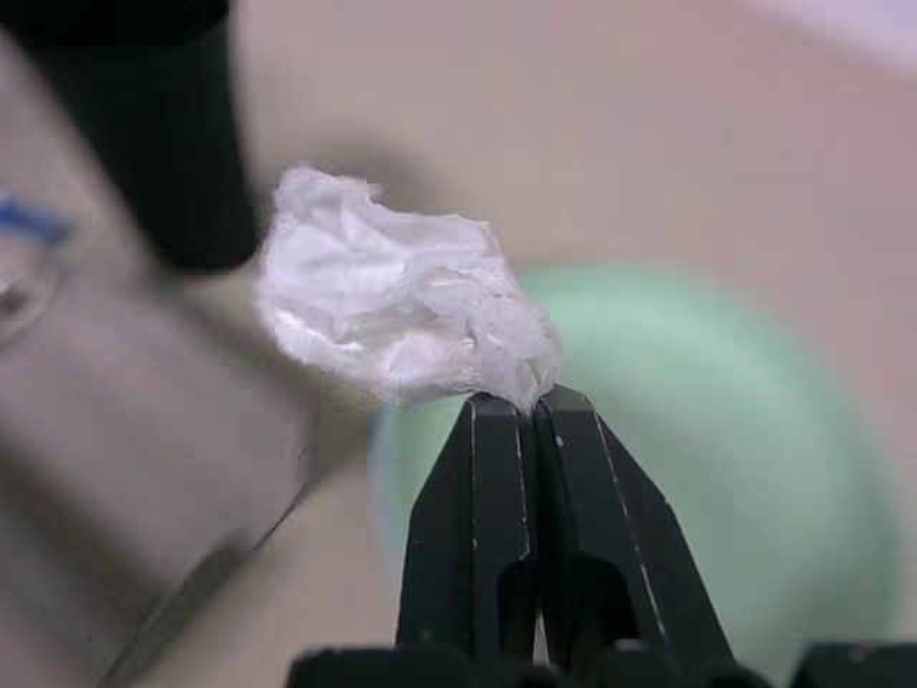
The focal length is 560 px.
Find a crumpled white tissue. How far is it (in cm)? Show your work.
Pixel: (403, 308)
Endpoints: (261, 252), (560, 356)
Apparent span = √((560 − 261)² + (356 − 252)²) = 317 px
Actual span ≈ 6.3 cm
Distance = focal length × actual span ÷ apparent span = 560 × 6.3 ÷ 317 = 11.1 cm
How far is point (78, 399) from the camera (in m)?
0.21
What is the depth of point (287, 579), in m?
0.19
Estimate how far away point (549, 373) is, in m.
0.10
